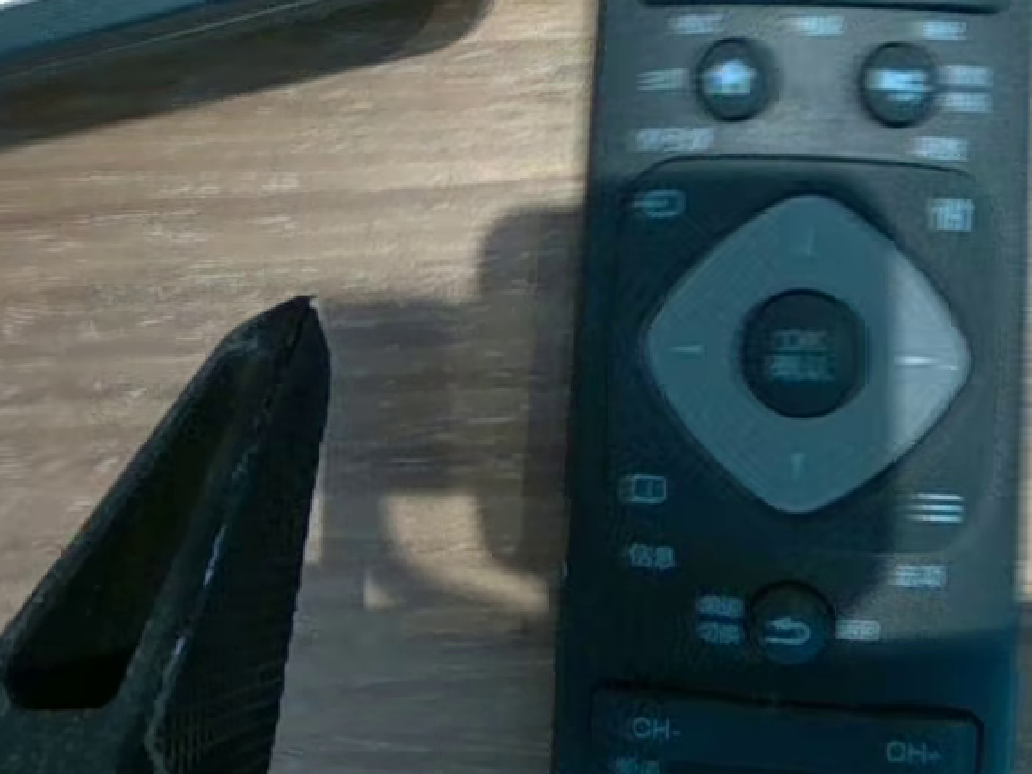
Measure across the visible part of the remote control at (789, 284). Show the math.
True size ~ 4.6 cm
Endpoints: (584, 275), (1027, 296)
Size in the image = sqrt((1027 - 584)**2 + (296 - 275)**2) = 443 px
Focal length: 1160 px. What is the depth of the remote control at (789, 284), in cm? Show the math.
Distance = focal length * true size / size in the image = 1160 * 4.6 / 443 = 12.0 cm
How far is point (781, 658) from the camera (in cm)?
11.9
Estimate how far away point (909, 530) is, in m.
0.12
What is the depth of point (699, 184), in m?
0.12
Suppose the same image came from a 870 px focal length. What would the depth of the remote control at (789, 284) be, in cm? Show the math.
Distance = focal length * true size / size in the image = 870 * 4.6 / 443 = 9.0 cm
